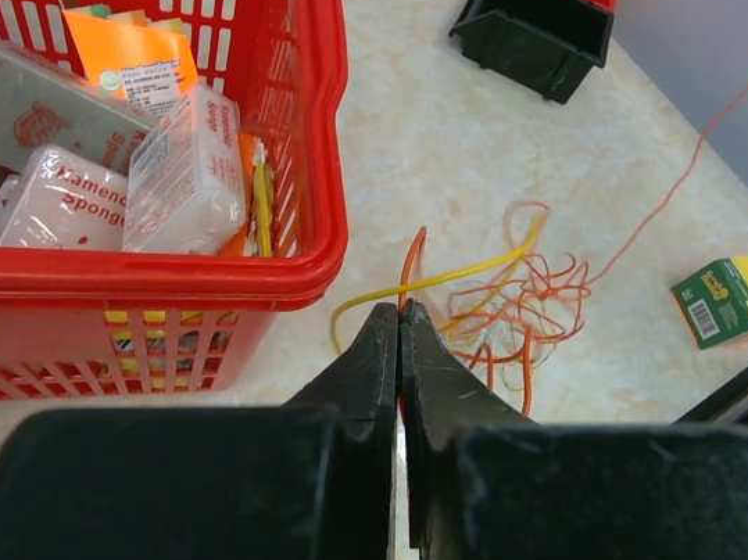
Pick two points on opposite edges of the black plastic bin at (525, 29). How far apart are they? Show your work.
Real size ≈ 18.2 cm
Opposite edges: (470, 1), (599, 66)
Size in the image = √((599 − 470)² + (66 − 1)²) = 144 px
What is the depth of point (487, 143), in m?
0.612
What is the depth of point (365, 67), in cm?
62.1
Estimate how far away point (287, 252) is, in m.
0.254
